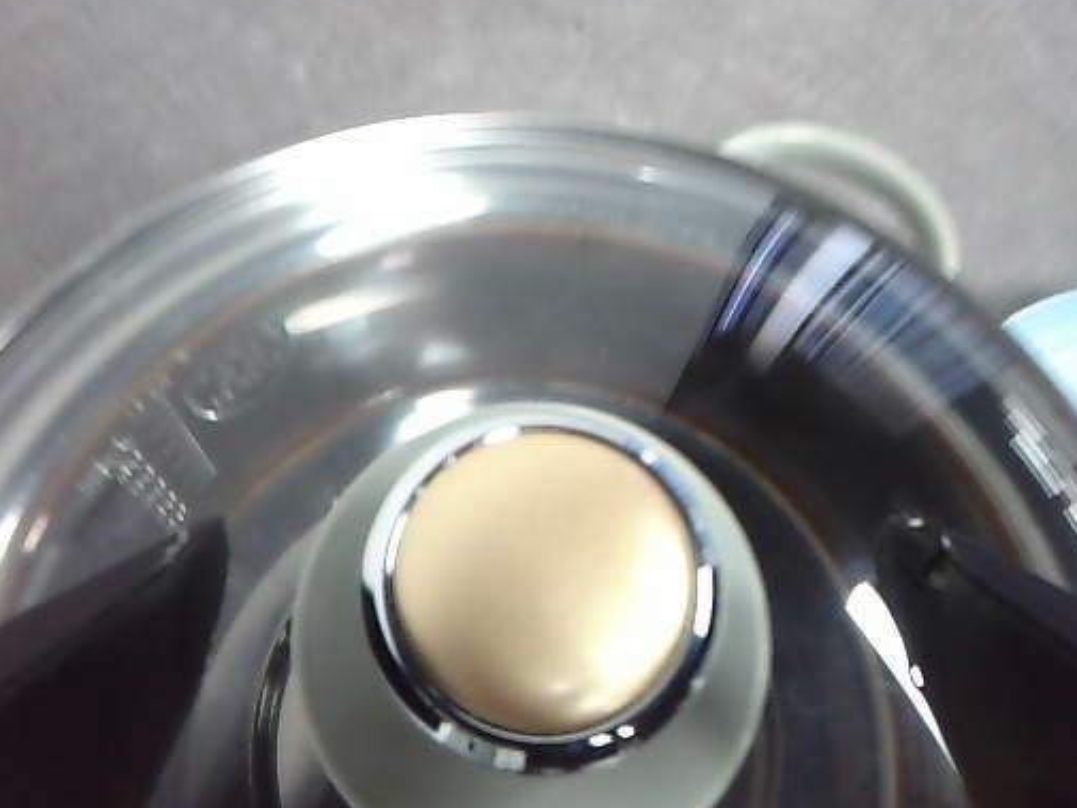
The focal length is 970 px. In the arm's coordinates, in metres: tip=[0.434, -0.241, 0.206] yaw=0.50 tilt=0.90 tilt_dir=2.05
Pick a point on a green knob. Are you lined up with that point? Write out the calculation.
Green knob: at (538, 610)
Going straight down, the gripper lands at: (556, 544)
Error right in the picture ≈ -0.003 m
Error up in the picture ≈ -0.009 m
Picture right, in the arm's axes = (cos(yaw), sin(yaw)) = (cos(0.50), sin(0.50)) = (0.878, 0.479)
Picture up, in the arm's axes = (-sin(yaw), cos(yaw)) = (-0.479, 0.878)
Move = error right * picture right + error up * picture up = -0.003 * (0.878, 0.479) + (-0.009) * (-0.479, 0.878) = (0.002, -0.009) m
Goal = tip + move = (0.434, -0.241) + (0.002, -0.009) = (0.436, -0.250) m
Distance to move = sqrt(0.002^2 + (-0.009)^2) = 0.009 m
Lined up (within 0.02 m)? 0.009 < 0.02, so yes
